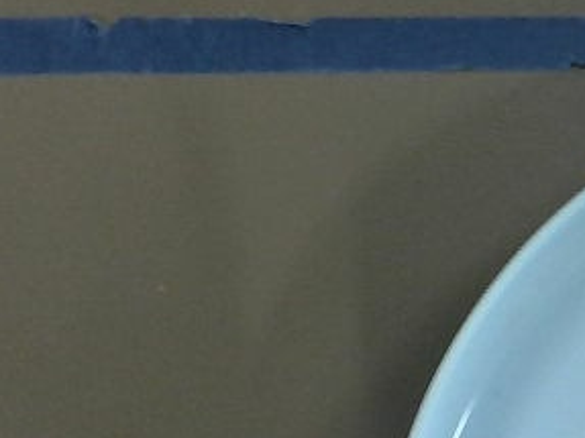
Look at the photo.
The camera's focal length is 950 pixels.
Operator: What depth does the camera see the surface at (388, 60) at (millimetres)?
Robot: Looks like 169 millimetres.
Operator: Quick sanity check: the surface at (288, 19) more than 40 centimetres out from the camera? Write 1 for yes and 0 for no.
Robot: 0
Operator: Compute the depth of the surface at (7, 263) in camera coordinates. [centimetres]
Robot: Somewhere near 16.4 centimetres.
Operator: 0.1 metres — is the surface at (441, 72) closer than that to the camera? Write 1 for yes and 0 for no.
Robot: 0
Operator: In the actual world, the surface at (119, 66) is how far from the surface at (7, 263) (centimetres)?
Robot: Around 3.9 centimetres.
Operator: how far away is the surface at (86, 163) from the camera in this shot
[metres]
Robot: 0.164 metres.
